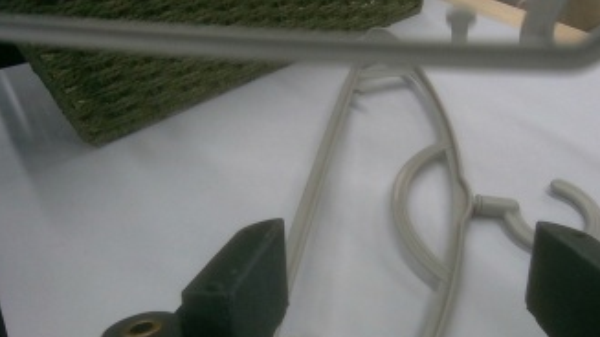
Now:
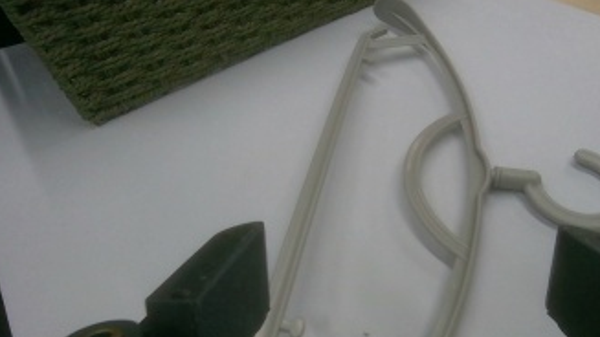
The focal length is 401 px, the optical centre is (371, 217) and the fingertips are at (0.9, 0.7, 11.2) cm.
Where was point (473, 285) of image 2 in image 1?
[455, 307]
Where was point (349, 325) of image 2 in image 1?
out of view
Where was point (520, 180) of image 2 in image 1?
[499, 207]
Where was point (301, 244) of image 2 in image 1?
[295, 266]
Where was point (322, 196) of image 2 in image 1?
[314, 220]
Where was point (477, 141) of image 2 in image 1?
[461, 170]
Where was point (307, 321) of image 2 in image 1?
out of view
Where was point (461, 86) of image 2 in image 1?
[446, 117]
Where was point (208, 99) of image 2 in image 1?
[205, 124]
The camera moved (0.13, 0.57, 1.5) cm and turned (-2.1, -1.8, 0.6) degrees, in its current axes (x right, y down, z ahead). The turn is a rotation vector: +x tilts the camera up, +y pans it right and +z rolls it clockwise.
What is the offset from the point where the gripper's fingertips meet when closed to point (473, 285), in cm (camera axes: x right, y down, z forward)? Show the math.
In image 1: (455, 307)
Lens distortion: small
Without the rotation = (455, 307) rotated by (2.1, 1.8, -0.6) degrees = (468, 291)
Parallax in y = 291 − 285 = 6 px, too small to triangulate
Depth ≈ 20.2 cm
Right of the camera = (x − centre x) × depth ÷ focal length = (473 − 371) × 20.2 ÷ 401 = 5.1 cm
Down from the camera = (y − centre y) × depth ÷ focal length = (285 − 217) × 20.2 ÷ 401 = 3.4 cm
From the fingertips = (right, down, depth) − fingertips = (5.1, 3.4, 20.2) − (0.9, 0.7, 11.2) = (4.2, 2.7, 9.0) cm
Between the fingers? no
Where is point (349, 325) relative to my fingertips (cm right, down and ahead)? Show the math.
In image 1: out of view, so can't triangulate
Depth ≈ 19.2 cm
Right of the camera = (x − centre x) × depth ÷ focal length = (349 − 371) × 19.2 ÷ 401 = -1.1 cm
Down from the camera = (y − centre y) × depth ÷ focal length = (325 − 217) × 19.2 ÷ 401 = 5.2 cm
From the fingertips = (right, down, depth) − fingertips = (-1.1, 5.2, 19.2) − (0.9, 0.7, 11.2) = (-2.0, 4.5, 8.0) cm
Between the fingers? no
